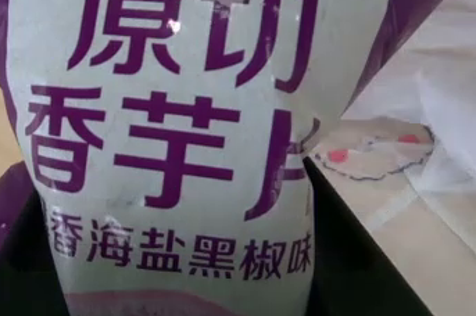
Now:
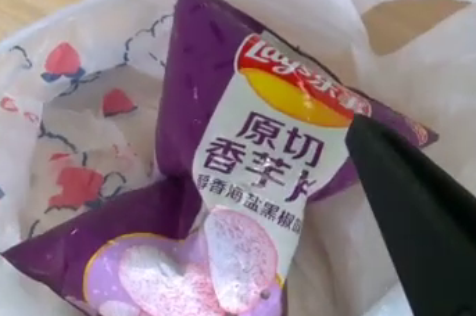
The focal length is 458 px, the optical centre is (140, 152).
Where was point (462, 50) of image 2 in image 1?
out of view
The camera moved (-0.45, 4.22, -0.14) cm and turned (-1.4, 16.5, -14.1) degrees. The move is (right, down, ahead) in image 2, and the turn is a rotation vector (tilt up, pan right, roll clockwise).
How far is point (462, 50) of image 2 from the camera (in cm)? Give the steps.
In image 1: out of view, so can't triangulate
Depth ≈ 24.3 cm
